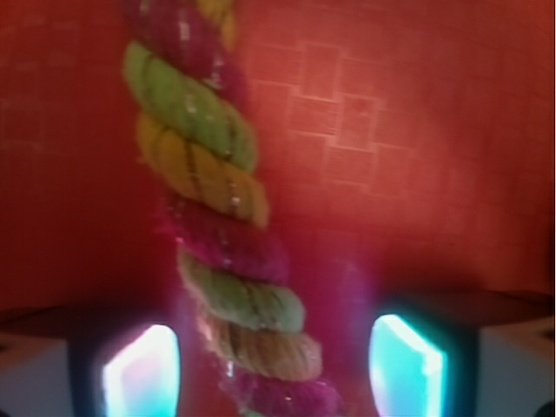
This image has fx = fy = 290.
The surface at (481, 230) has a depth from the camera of six centimetres.
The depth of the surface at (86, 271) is six centimetres.
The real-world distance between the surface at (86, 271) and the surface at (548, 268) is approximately eleven centimetres.
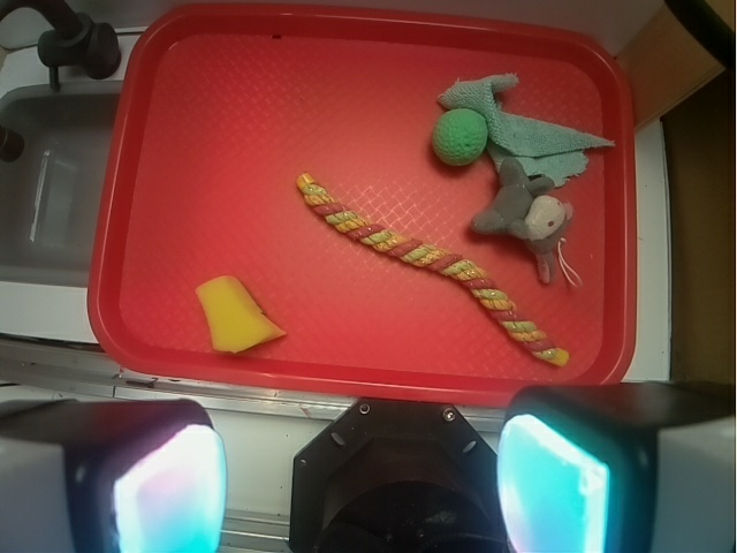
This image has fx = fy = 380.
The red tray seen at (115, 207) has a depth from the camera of thirty centimetres.
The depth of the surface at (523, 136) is twenty-nine centimetres.
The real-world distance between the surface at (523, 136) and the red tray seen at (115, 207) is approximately thirty-three centimetres.
